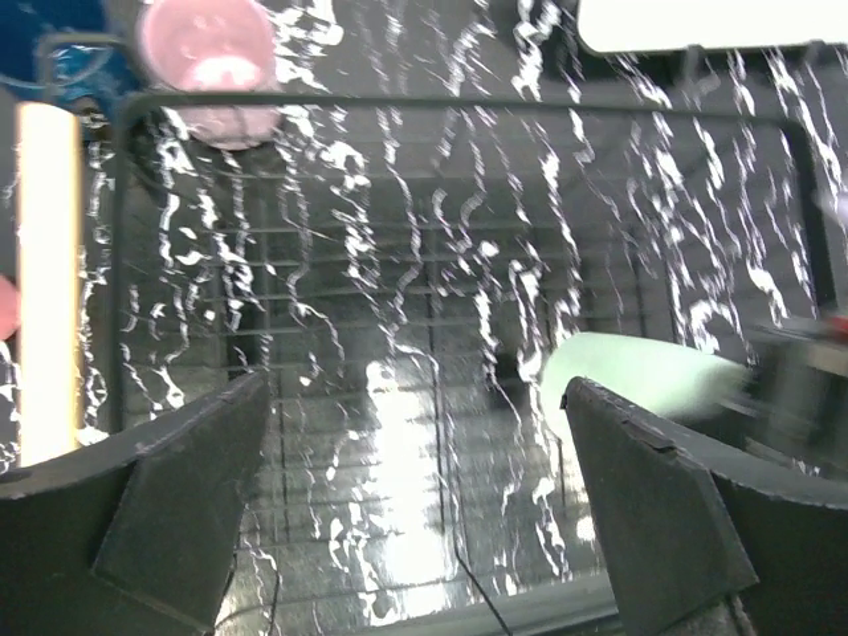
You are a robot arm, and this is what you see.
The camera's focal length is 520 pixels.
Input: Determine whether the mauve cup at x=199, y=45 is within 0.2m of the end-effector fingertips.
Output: No.
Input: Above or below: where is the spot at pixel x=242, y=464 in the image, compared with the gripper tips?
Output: Below.
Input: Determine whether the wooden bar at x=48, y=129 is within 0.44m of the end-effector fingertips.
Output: Yes.
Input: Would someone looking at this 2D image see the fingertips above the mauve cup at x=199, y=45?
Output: No.
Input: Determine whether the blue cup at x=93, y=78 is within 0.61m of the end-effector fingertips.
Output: Yes.
